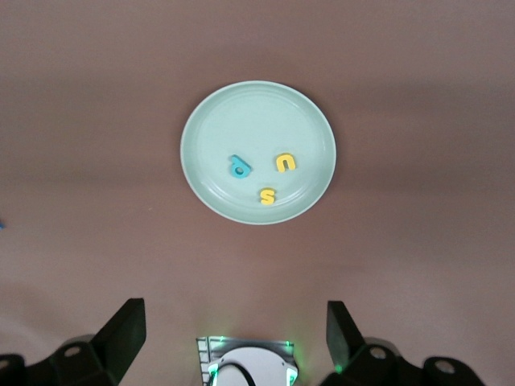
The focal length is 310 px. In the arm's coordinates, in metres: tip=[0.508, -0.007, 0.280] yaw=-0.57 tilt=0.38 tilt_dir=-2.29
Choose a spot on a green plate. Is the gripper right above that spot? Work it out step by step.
Green plate: at (256, 122)
Where the gripper would land: (260, 140)
Error right in the picture ~ -0.006 m
Error up in the picture ~ 0.024 m
Picture right, in the arm's axes = (cos(yaw), sin(yaw)) = (cos(-0.57), sin(-0.57)) = (0.842, -0.540)
Picture up, in the arm's axes = (-sin(yaw), cos(yaw)) = (0.540, 0.842)
Move = error right * picture right + error up * picture up = -0.006 * (0.842, -0.540) + 0.024 * (0.540, 0.842) = (0.008, 0.023) m
New position = tip + move = (0.508, -0.007) + (0.008, 0.023) = (0.516, 0.016) m
Length of the move = sqrt(0.008**2 + 0.023**2) = 0.024 m
Lined up (within 0.02 m)? 0.024 >= 0.02, so no
